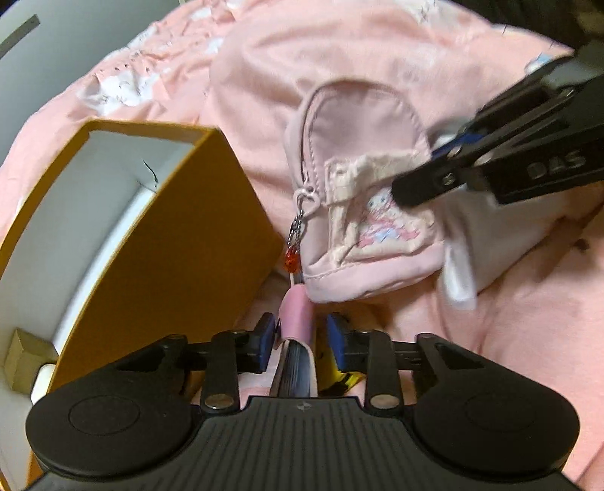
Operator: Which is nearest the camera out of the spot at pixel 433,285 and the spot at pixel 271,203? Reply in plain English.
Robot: Of the spot at pixel 433,285 and the spot at pixel 271,203, the camera is closer to the spot at pixel 433,285.
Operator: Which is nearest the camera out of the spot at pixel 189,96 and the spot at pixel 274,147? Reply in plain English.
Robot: Of the spot at pixel 189,96 and the spot at pixel 274,147, the camera is closer to the spot at pixel 274,147.
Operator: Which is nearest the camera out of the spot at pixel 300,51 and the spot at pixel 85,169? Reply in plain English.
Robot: Of the spot at pixel 300,51 and the spot at pixel 85,169, the camera is closer to the spot at pixel 300,51.
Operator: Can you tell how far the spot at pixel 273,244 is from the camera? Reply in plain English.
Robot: The spot at pixel 273,244 lies at roughly 19.6 cm from the camera.
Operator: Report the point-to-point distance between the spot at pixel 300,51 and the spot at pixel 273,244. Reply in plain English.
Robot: Between the spot at pixel 300,51 and the spot at pixel 273,244, the distance is 14.7 cm.
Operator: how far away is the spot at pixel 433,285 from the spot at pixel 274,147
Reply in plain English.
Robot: The straight-line distance between the spot at pixel 274,147 and the spot at pixel 433,285 is 13.0 cm.
